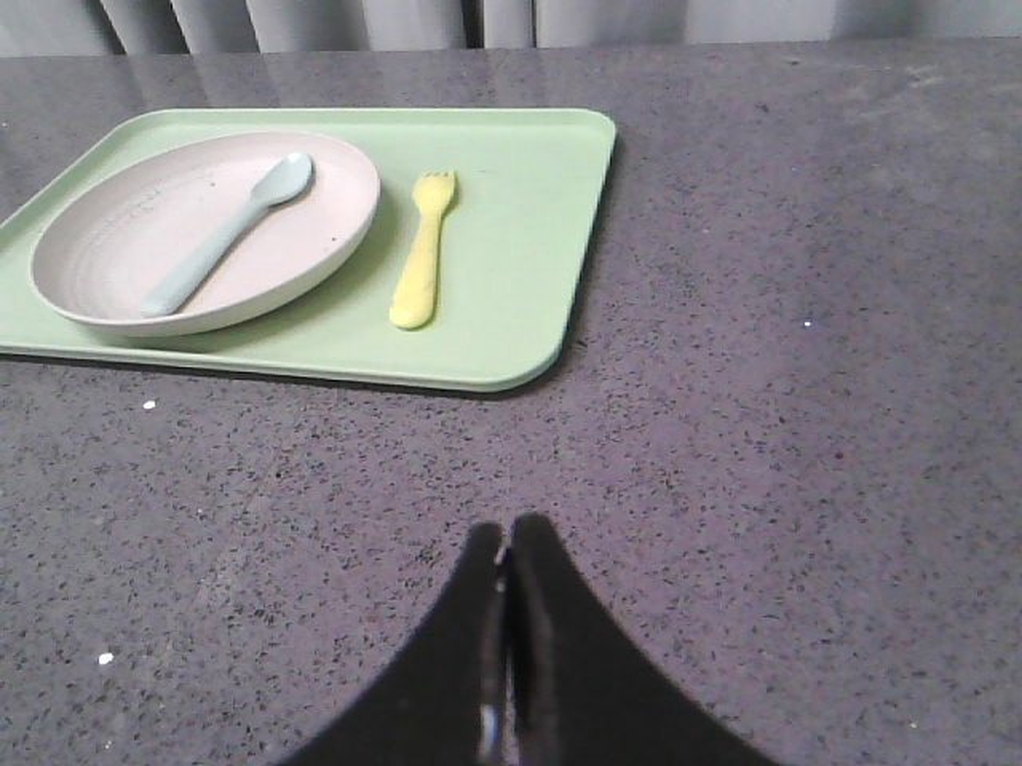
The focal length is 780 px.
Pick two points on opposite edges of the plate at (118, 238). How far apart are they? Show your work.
Physical span ≈ 19.1 cm
Edge pixels: (30, 279), (379, 192)
Span in pixels = √((379 − 30)² + (279 − 192)²) = 360 px
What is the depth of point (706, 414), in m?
0.338
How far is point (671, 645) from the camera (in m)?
0.265
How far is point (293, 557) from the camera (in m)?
0.307
